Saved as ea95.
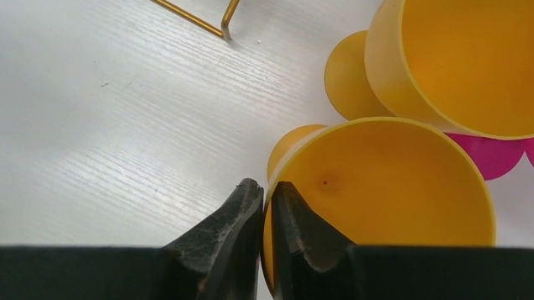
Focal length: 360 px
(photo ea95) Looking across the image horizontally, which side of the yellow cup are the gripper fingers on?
Left

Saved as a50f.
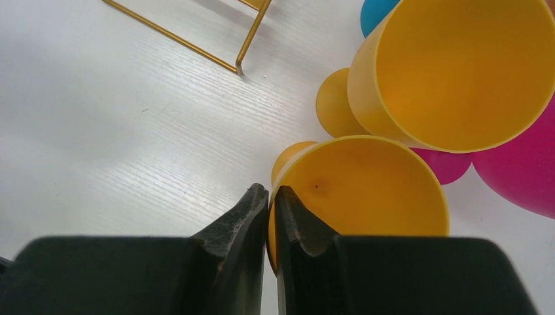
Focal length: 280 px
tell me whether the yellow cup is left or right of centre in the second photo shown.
Right

